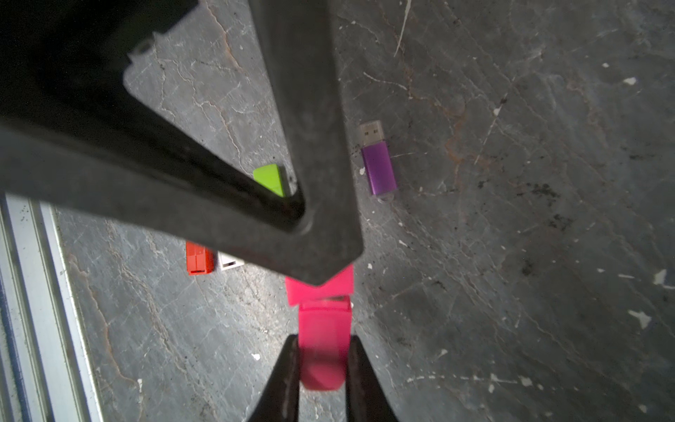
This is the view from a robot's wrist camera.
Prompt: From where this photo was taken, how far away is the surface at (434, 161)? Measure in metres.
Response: 0.161 m

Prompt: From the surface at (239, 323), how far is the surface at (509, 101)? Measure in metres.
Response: 0.232 m

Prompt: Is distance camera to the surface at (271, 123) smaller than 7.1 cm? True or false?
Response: false

